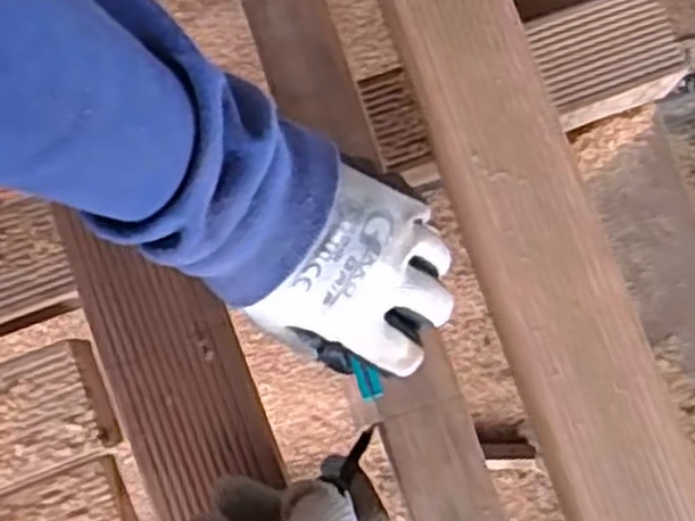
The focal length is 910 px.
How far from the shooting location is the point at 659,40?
581mm

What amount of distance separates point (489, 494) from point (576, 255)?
0.139 m

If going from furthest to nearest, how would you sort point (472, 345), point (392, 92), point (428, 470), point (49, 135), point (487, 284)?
point (472, 345)
point (392, 92)
point (487, 284)
point (428, 470)
point (49, 135)

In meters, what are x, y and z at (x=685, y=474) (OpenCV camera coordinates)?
(0.178, 0.113, 0.477)

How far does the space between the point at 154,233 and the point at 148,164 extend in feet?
0.141

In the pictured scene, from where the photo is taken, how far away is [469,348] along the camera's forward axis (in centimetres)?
149.1

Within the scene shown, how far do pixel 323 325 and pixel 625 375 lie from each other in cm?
18.3

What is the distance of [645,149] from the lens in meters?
0.611

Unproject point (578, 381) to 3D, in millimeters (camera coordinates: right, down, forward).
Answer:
(125, 66, 490)

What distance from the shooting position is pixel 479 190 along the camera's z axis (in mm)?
510

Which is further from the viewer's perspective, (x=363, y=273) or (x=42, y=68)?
(x=363, y=273)

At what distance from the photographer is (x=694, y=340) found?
590 millimetres

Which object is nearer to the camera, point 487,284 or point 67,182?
point 67,182

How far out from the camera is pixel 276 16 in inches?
19.68

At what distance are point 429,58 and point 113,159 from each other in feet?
0.837

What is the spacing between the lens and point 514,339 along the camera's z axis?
500mm

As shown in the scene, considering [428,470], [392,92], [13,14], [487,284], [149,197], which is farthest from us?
[392,92]

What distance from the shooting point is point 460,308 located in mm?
1495

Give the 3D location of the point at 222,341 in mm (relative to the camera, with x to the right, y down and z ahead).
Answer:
(-68, 44, 493)

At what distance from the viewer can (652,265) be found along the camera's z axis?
0.597 m

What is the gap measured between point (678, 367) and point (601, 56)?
0.681 feet

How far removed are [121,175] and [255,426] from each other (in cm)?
19.7

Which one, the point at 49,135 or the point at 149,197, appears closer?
the point at 49,135
